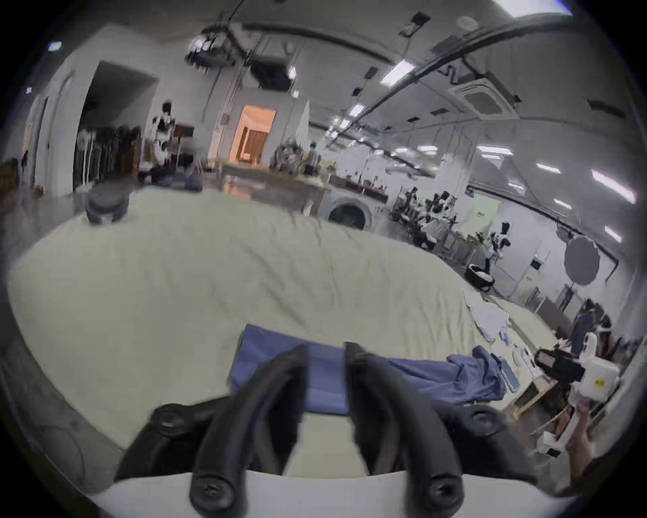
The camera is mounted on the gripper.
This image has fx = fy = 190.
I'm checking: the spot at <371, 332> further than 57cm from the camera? nope
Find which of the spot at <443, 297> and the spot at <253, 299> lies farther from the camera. It would be the spot at <443, 297>.
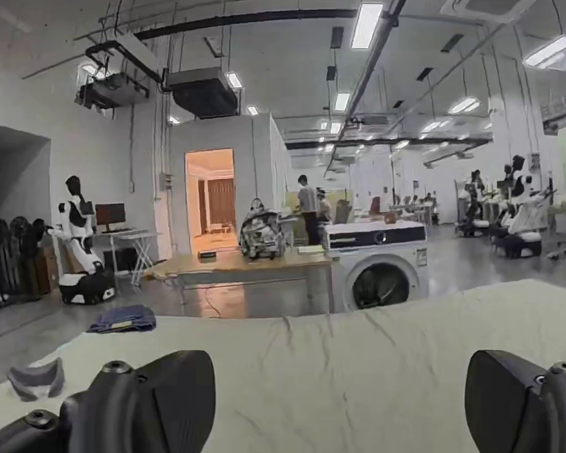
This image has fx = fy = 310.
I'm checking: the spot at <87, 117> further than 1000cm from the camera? nope
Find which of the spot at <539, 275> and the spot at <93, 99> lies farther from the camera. It would be the spot at <93, 99>.
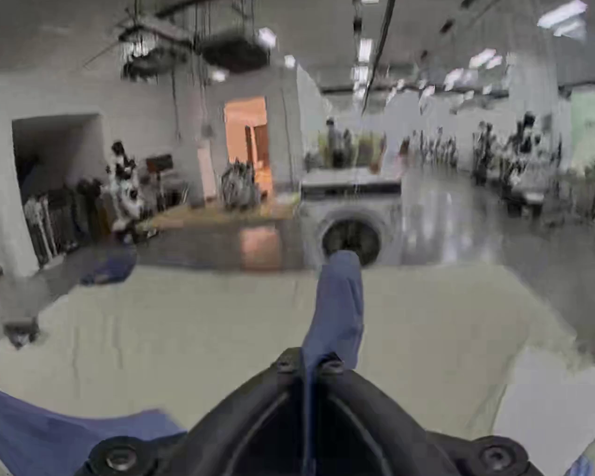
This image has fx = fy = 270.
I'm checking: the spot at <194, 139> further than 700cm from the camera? nope
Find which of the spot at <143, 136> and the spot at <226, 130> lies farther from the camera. It would be the spot at <226, 130>.
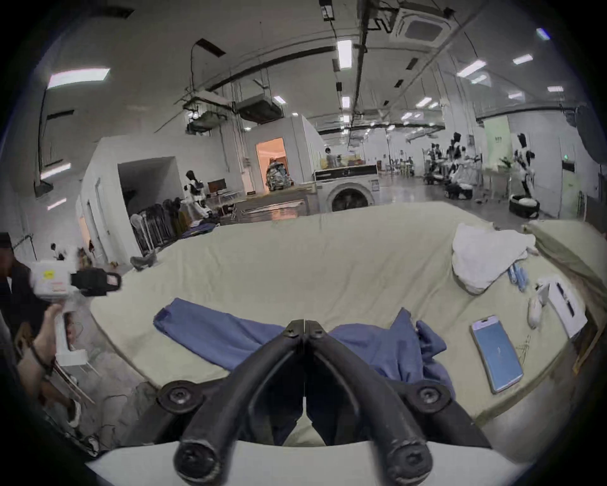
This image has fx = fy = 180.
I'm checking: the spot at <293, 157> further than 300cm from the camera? yep
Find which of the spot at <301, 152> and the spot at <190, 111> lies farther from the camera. It would be the spot at <301, 152>.
